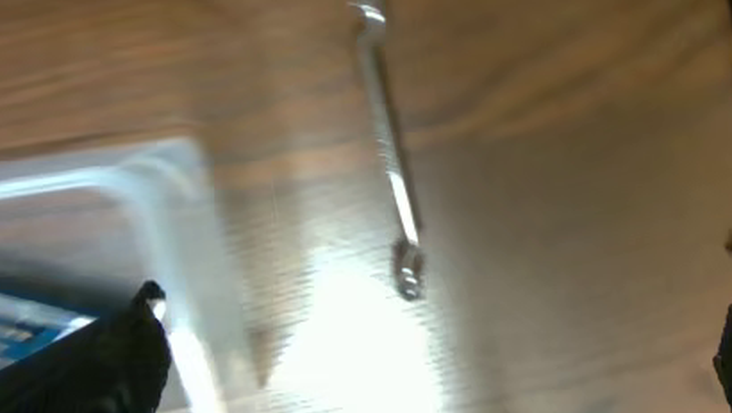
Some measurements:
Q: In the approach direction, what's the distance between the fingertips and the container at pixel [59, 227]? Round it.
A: Roughly 18 cm.
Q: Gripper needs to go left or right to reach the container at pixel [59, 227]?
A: Left for the container at pixel [59, 227].
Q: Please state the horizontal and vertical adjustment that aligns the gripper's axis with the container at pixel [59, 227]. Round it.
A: You'd move 20 cm to the left and 10 cm down.
